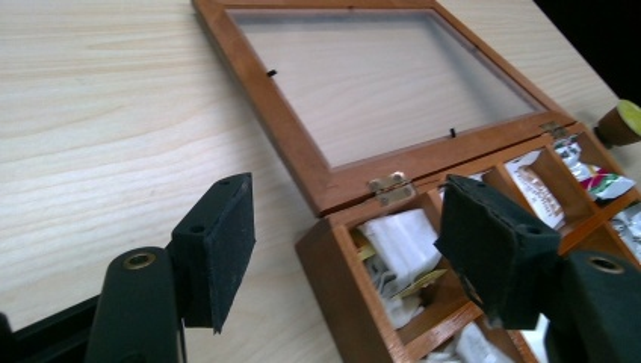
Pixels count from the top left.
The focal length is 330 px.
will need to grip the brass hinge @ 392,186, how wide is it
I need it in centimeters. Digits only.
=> 1.5
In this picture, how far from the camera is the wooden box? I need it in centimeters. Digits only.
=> 27.6
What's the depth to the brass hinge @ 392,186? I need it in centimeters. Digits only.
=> 16.9
